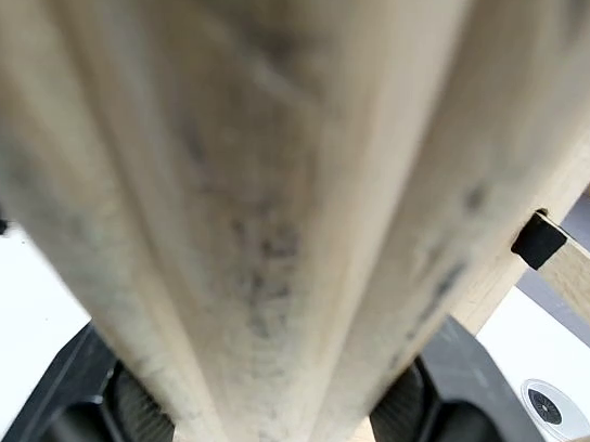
What depth does the camera see the point at (461, 336) at? 0.065 m
Under 0.066 m from the camera, the point at (408, 259)? Answer yes or no. yes
What's the range from the camera to the point at (97, 265)? 0.042 m
